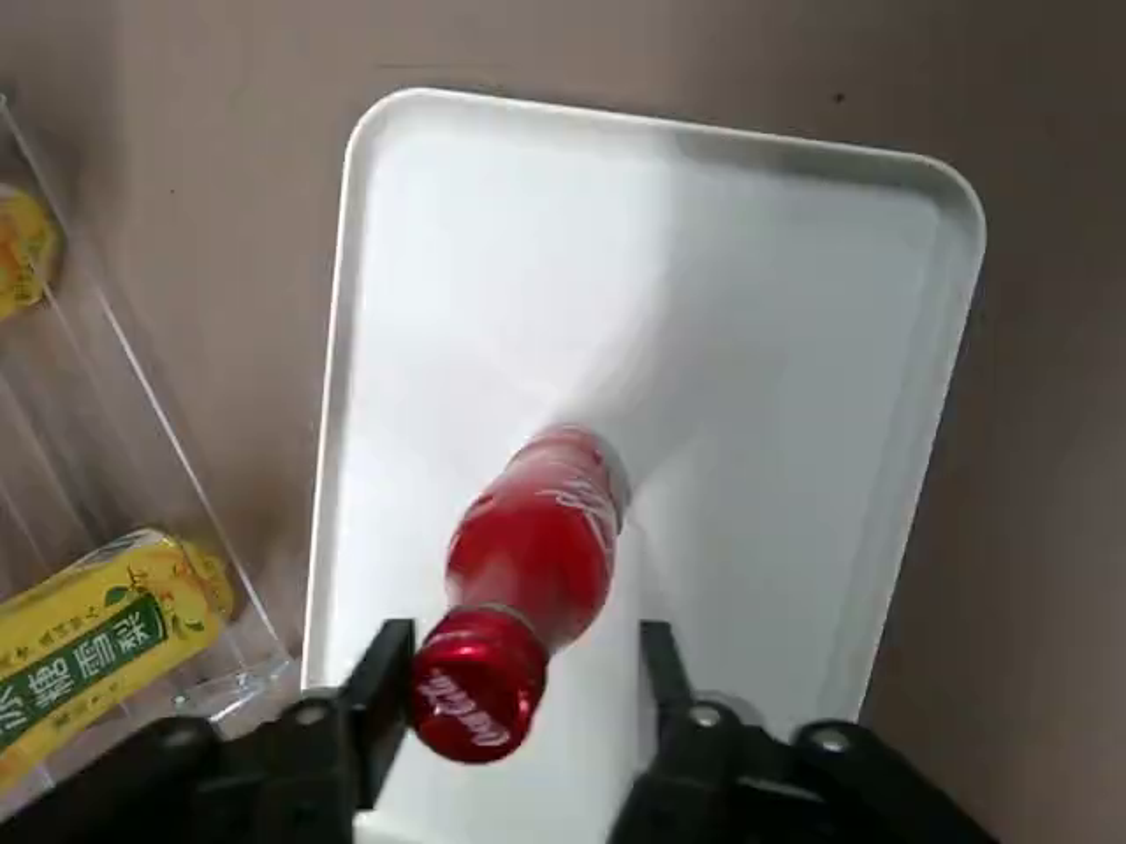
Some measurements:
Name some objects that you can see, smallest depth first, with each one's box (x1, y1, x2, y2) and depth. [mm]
red coca-cola bottle: [412, 426, 628, 763]; 182 mm
white plastic tray: [304, 90, 985, 844]; 296 mm
clear plastic container: [0, 97, 296, 818]; 350 mm

